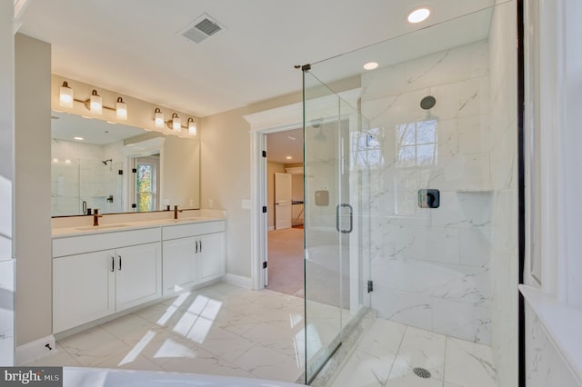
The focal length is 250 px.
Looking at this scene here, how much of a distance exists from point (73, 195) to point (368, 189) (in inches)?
118

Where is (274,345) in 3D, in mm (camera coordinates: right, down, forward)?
(-138, 1246, 2014)

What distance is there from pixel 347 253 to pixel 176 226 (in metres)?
2.02

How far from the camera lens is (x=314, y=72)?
2.30 m

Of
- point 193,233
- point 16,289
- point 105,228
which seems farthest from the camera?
point 193,233

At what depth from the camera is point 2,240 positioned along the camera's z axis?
1.33 m

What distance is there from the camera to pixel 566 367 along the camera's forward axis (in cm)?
55

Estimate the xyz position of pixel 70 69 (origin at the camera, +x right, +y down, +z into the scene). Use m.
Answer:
(-2.06, -1.16, 2.30)

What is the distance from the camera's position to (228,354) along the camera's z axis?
1.89 meters

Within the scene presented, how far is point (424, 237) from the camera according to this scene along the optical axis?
2.18 metres

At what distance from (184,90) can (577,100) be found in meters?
3.09

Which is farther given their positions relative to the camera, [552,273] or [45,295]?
[45,295]

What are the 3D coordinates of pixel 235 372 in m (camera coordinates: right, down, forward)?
(-0.38, 1.23, 1.70)

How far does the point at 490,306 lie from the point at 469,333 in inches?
11.5

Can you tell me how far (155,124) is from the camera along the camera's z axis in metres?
3.22

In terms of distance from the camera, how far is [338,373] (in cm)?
168

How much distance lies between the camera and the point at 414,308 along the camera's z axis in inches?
87.3

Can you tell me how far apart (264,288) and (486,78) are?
124 inches

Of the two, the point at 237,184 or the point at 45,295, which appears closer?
the point at 45,295

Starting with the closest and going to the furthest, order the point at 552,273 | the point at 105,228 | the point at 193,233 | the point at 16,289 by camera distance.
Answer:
the point at 552,273
the point at 16,289
the point at 105,228
the point at 193,233

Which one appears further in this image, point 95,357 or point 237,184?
point 237,184

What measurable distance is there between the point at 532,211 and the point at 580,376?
584 millimetres

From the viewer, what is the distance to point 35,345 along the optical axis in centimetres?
186
